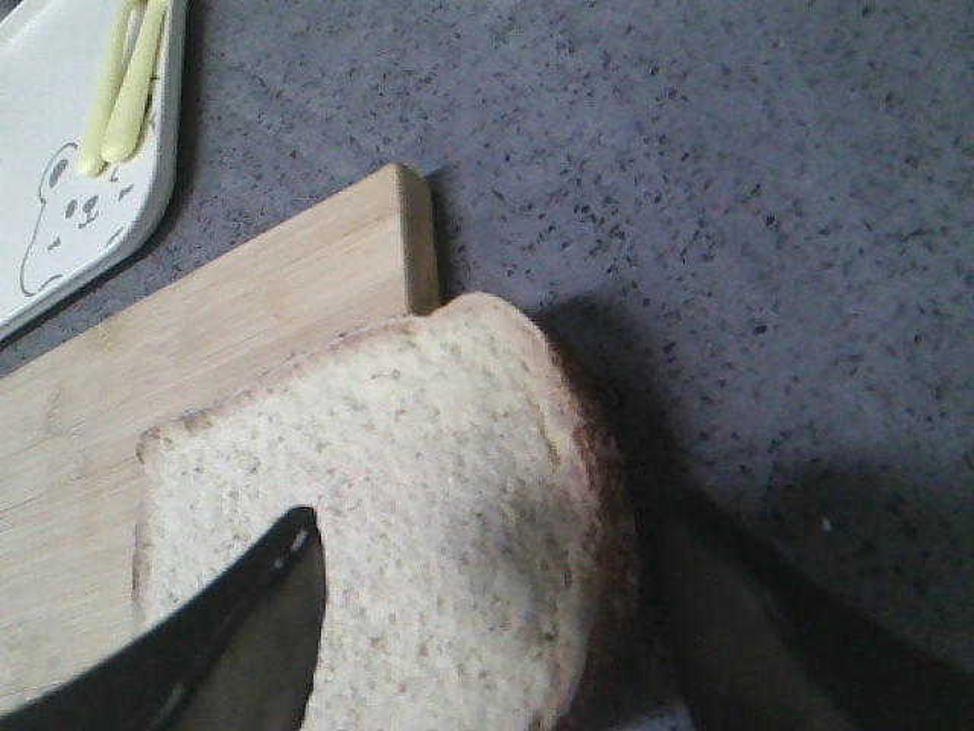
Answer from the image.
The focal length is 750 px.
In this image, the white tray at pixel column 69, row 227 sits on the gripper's left.
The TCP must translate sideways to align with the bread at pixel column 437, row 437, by 1.3 cm to the left.
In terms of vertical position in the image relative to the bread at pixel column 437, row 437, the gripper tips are further down.
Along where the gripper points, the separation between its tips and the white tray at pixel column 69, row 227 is 26.7 cm.
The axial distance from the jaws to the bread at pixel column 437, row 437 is 4.9 cm.
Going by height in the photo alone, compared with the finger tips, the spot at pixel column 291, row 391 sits higher.
